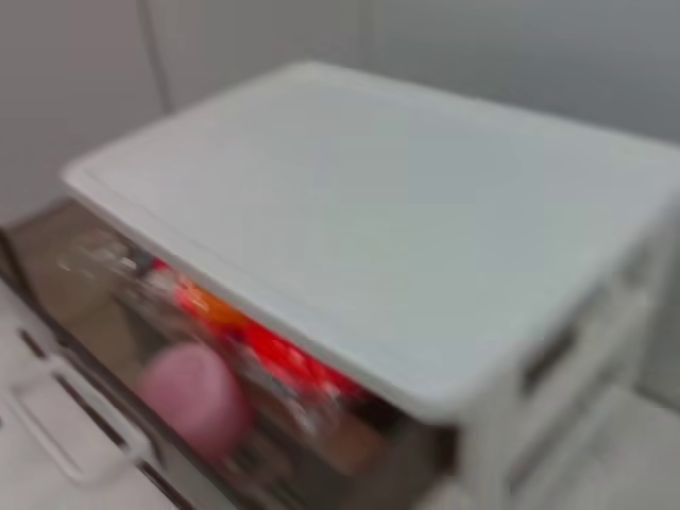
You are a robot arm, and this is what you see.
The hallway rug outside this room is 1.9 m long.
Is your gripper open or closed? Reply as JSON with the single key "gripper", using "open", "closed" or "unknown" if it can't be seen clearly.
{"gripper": "unknown"}

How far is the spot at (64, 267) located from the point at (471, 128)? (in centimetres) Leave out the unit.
34.4

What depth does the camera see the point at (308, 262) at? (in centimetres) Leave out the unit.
40.4

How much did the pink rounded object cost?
Can't tell from the photo

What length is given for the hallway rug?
1.9 m

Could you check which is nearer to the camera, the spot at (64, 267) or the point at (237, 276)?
point at (237, 276)

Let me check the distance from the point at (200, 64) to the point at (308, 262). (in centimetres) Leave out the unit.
48.4

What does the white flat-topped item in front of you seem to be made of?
Probably plastic

